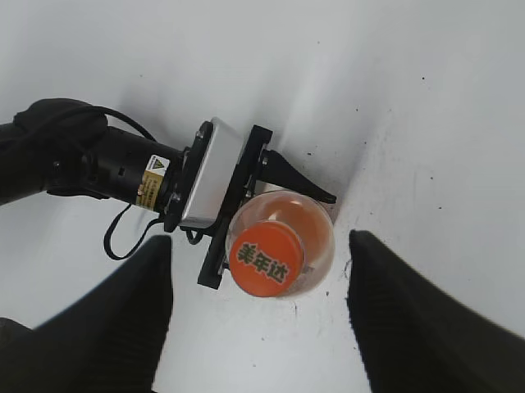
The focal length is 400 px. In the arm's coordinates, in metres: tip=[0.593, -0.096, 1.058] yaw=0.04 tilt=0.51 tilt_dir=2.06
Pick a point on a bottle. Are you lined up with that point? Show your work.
Bottle: at (280, 237)
Where the gripper would land: (285, 244)
Offset right in the image ≈ -0.002 m
Offset up in the image ≈ 0.003 m
Image right, in the arm's axes = (cos(yaw), sin(yaw)) = (cos(0.04), sin(0.04)) = (0.999, 0.040)
Image up, in the arm's axes = (-sin(yaw), cos(yaw)) = (-0.040, 0.999)
Move = offset right · image right + offset up · image up = -0.002 · (0.999, 0.040) + 0.003 · (-0.040, 0.999) = (-0.002, 0.003) m
Goal = tip + move = (0.593, -0.096) + (-0.002, 0.003) = (0.591, -0.093) m
Distance to move = √((-0.002)² + 0.003²) = 0.004 m
Lined up (within 0.02 m)? 0.004 < 0.02, so yes
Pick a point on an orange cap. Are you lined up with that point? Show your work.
Orange cap: at (267, 257)
Where the gripper would land: (285, 244)
Offset right in the image ≈ -0.007 m
Offset up in the image ≈ -0.005 m
Image right, in the arm's axes = (cos(yaw), sin(yaw)) = (cos(0.04), sin(0.04)) = (0.999, 0.040)
Image up, in the arm's axes = (-sin(yaw), cos(yaw)) = (-0.040, 0.999)
Move = offset right · image right + offset up · image up = -0.007 · (0.999, 0.040) + (-0.005) · (-0.040, 0.999) = (-0.007, -0.005) m
Goal = tip + move = (0.593, -0.096) + (-0.007, -0.005) = (0.586, -0.101) m
Distance to move = √((-0.007)² + (-0.005)²) = 0.009 m
Lined up (within 0.02 m)? 0.009 < 0.02, so yes
